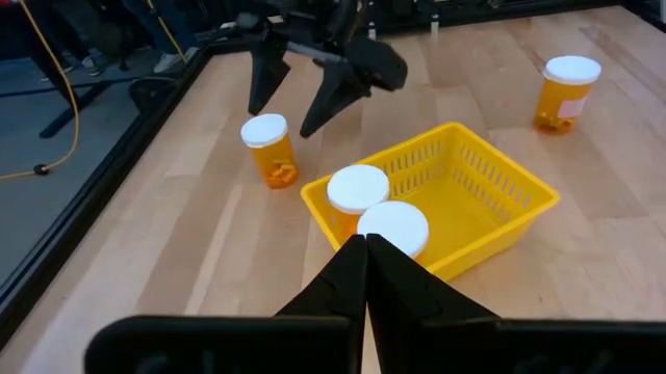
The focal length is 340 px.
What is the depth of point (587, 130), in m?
0.347
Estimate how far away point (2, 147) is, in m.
2.455
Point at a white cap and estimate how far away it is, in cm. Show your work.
Location: (393, 219)
Opposite edges: (366, 210), (428, 238)
Size in pixels = √((428 - 366)² + (238 - 210)²) = 68 px
Actual size ≈ 4.2 cm
Distance from the camera = focal length · actual size / size in pixels = 340 · 4.2 / 68 = 21.0 cm
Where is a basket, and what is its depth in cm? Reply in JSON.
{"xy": [480, 196], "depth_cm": 28.9}
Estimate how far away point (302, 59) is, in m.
0.568
